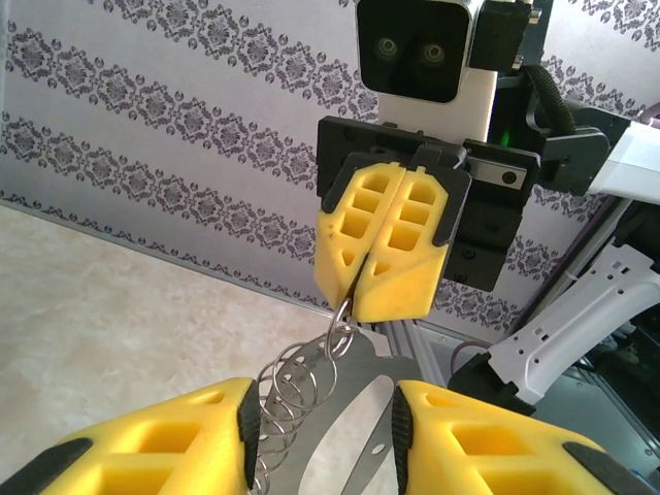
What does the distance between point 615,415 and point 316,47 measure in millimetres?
904

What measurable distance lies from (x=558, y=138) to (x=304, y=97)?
0.452 metres

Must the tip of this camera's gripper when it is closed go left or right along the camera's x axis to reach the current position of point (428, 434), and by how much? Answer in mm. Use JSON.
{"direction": "right", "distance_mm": 17}

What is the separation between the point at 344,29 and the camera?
58.1 cm

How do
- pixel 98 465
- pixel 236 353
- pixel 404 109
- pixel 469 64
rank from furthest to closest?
pixel 236 353 > pixel 404 109 > pixel 469 64 > pixel 98 465

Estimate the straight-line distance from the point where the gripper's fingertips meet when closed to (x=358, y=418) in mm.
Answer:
474

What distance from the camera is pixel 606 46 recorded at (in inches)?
23.71

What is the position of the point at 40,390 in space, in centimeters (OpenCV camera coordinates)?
(-27.4, 13.5, 38.9)

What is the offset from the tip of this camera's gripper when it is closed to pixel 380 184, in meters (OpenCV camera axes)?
(0.023, -0.062, 0.075)

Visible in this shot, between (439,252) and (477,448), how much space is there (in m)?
0.079

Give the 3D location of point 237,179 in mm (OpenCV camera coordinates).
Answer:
(-143, -119, 681)

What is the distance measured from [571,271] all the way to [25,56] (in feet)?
3.208

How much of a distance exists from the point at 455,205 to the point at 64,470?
0.138 meters

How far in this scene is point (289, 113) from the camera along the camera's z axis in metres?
0.634

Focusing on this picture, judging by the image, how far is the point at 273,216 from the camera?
2.339ft

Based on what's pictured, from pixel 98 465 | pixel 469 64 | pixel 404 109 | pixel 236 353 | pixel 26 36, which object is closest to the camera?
pixel 98 465

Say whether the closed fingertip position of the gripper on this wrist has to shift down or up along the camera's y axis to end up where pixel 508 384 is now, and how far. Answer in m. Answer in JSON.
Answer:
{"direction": "down", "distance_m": 0.114}

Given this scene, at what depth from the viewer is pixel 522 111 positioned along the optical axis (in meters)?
0.249

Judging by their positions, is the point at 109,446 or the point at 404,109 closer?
the point at 109,446

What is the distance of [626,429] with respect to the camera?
30.93 inches

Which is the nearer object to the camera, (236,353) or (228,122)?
(236,353)

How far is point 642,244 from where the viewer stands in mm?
414

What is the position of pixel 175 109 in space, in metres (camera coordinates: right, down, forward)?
(-0.229, -0.219, 0.627)

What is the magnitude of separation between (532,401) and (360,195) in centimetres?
40.5

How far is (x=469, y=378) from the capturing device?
48.2 centimetres

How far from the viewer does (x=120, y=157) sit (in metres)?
0.658

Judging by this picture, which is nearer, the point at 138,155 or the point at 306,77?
the point at 306,77
